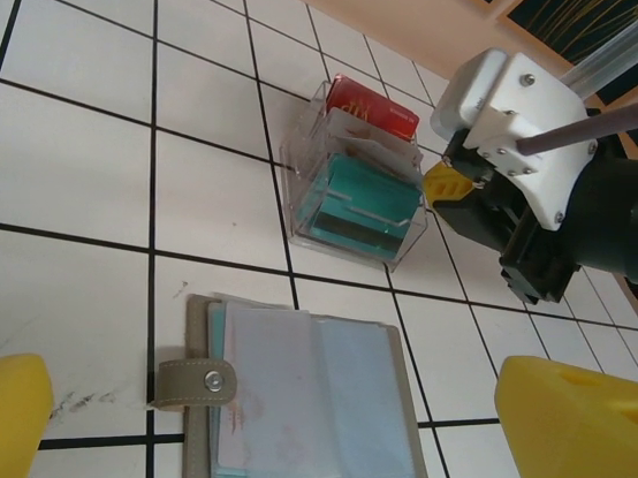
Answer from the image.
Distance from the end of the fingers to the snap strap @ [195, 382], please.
About 5.3 inches straight-line.

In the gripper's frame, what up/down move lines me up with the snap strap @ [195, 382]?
It's 3.8 inches down in the gripper's frame.

